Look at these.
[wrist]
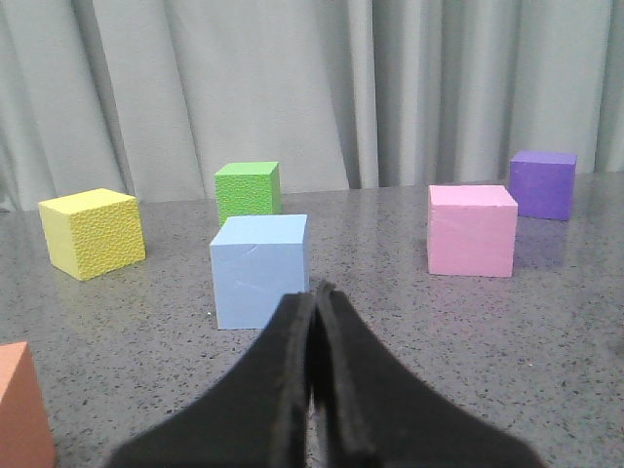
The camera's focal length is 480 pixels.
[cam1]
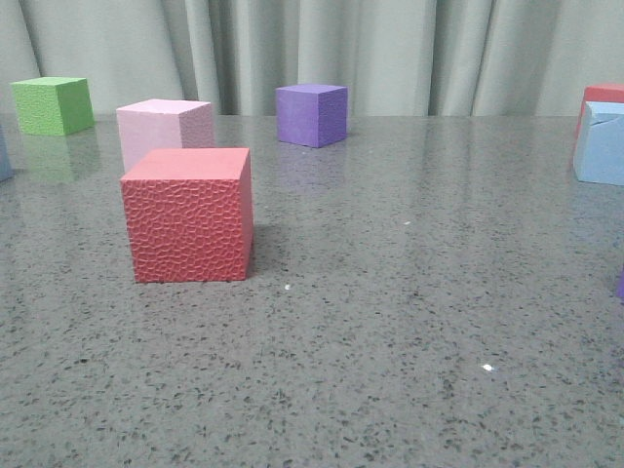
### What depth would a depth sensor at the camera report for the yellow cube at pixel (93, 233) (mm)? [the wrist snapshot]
That's 403 mm.

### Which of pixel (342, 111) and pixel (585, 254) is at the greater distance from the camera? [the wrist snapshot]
Pixel (342, 111) is deeper.

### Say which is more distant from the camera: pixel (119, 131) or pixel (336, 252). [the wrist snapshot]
I think pixel (119, 131).

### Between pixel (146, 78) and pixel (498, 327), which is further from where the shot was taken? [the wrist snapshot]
Pixel (146, 78) is farther.

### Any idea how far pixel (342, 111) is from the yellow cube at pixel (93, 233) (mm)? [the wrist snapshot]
I get 361 mm.

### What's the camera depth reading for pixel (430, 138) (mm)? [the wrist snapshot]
673 mm from the camera.

